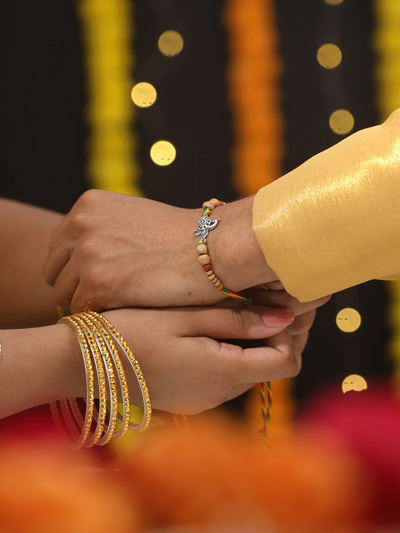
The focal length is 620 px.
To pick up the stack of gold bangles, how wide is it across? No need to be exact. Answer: 67mm.
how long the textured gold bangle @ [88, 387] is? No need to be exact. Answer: 63mm.
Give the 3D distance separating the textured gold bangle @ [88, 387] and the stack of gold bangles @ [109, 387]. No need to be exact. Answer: 14mm.
